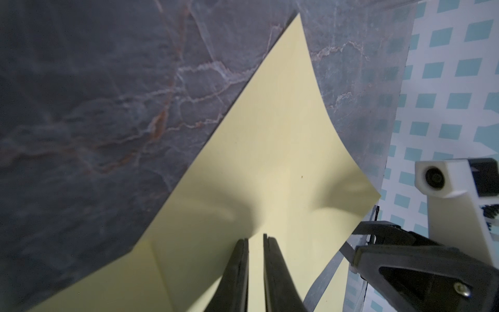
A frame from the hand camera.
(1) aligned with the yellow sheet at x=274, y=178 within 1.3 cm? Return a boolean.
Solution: false
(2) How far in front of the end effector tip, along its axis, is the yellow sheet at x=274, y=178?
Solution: roughly 23 mm
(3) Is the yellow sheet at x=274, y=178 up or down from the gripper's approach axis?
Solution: up
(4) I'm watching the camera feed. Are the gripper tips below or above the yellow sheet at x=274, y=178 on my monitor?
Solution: below
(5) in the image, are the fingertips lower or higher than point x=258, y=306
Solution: higher
